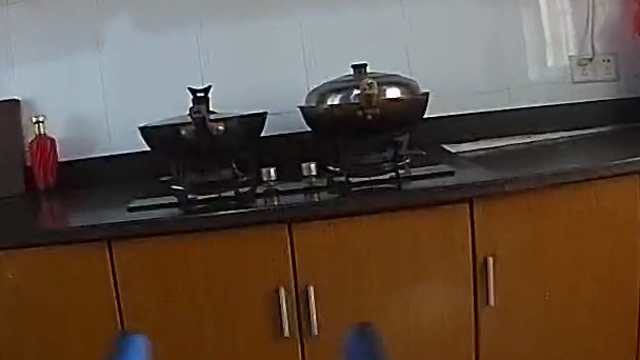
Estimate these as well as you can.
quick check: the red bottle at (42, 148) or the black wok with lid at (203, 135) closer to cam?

the black wok with lid

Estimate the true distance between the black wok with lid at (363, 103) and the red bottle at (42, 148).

0.915 m

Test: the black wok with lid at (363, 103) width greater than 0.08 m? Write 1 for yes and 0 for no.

1

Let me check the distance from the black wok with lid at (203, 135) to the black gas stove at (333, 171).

0.300 m

